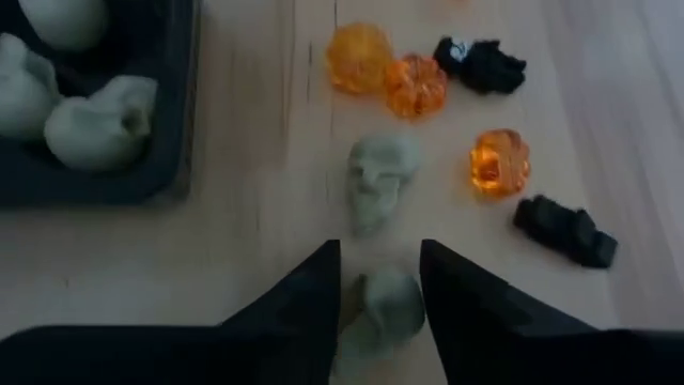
Which way should I jog the tool to line it up with the orange ball at (414, 74), left or right? Reply in plain English.
Hmm, right.

For the tool to point directly at the orange ball at (414, 74), does it move up or down in the camera picture? Reply in plain English.
It has to go up to point at the orange ball at (414, 74).

How far is it, along the gripper's heading, from the fingertips to the orange ball at (414, 74)? Reply in plain English.
It's 1.4 inches.

